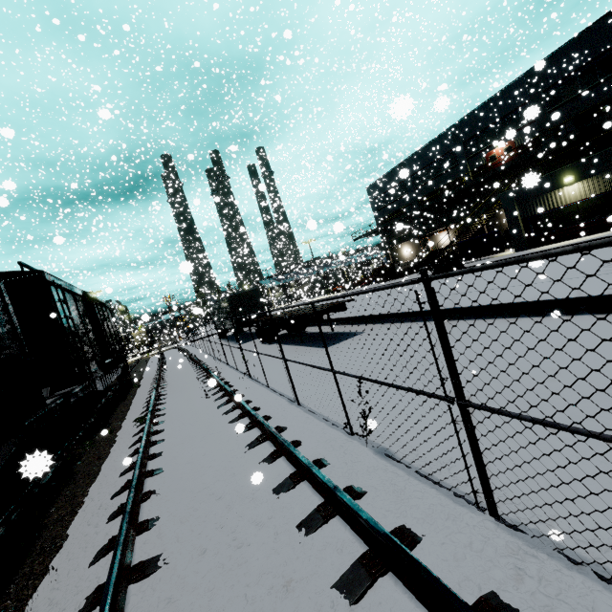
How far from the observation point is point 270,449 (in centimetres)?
466

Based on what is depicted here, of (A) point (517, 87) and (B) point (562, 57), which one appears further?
(A) point (517, 87)

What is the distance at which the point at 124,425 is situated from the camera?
9.29 m

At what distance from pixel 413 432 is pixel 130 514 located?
381cm

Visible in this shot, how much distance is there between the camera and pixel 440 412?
14.7 ft

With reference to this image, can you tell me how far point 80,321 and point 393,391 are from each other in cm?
1138

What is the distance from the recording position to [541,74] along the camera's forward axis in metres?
26.6

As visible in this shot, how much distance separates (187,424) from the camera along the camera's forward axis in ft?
23.6

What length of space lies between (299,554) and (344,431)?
6.75 ft

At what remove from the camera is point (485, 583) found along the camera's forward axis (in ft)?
6.55

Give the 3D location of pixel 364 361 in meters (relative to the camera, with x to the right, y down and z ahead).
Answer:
(1.79, 1.70, 9.30)

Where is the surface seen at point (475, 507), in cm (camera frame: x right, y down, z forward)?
(147, 174, 265)

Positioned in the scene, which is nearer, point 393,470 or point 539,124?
point 393,470

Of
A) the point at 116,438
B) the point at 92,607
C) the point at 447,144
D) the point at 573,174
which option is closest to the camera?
the point at 92,607

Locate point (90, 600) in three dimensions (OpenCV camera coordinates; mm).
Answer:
(-1998, 2725, 2836)

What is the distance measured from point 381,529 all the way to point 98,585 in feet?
8.94

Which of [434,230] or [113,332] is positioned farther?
[434,230]

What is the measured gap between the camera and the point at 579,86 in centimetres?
2488

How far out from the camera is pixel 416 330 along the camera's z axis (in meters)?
11.2

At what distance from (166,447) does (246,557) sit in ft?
13.1

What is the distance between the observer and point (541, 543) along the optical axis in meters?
2.17

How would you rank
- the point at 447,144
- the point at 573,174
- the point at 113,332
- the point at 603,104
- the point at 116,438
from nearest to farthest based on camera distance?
the point at 116,438 → the point at 113,332 → the point at 573,174 → the point at 603,104 → the point at 447,144

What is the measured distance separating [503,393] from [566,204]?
2395 cm
